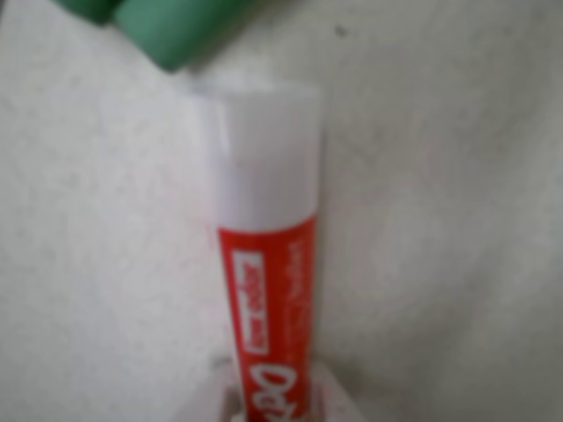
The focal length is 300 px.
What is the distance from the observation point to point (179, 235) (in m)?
0.061

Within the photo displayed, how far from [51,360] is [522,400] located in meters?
0.144

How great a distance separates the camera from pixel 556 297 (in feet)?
0.252

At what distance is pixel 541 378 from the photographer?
9.6 centimetres

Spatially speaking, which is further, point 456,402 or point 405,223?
point 456,402

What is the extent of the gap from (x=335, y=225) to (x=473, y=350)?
0.060 metres

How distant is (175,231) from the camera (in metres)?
0.060

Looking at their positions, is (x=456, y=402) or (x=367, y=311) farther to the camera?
(x=456, y=402)

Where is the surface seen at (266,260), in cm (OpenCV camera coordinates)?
(-0.2, 0.8, 5.2)

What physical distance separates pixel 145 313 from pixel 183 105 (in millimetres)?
48

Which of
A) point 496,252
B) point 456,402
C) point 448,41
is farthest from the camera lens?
point 456,402

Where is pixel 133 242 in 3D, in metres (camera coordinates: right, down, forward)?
(-0.029, 0.005, 0.061)

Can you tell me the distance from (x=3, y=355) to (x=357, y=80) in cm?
10.2

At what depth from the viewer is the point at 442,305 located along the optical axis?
75 mm

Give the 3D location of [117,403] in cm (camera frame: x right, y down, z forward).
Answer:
(-4.6, 5.3, 8.6)

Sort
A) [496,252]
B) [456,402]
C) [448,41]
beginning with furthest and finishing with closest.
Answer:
[456,402], [496,252], [448,41]

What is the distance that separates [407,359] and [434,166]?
57 mm

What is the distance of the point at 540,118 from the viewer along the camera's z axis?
0.176ft

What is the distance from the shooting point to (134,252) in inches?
2.44

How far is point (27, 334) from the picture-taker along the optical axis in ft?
0.234

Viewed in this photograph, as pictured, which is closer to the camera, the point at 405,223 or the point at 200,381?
the point at 405,223

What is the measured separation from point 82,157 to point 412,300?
7.5cm

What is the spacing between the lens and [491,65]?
0.049m
